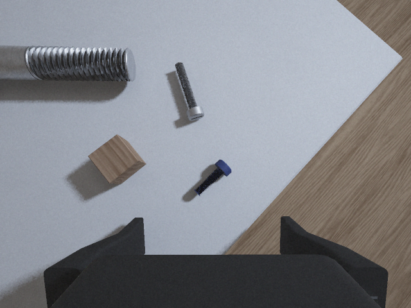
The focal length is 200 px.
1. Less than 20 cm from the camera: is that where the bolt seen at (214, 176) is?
Yes.
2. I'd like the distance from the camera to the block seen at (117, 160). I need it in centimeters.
Around 11.5 cm.
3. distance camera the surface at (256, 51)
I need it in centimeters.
Around 15.2 cm.
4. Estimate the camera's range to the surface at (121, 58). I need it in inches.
Around 4.7 in.
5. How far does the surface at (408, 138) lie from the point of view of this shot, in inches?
Around 32.8 in.
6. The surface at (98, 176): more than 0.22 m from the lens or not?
No.
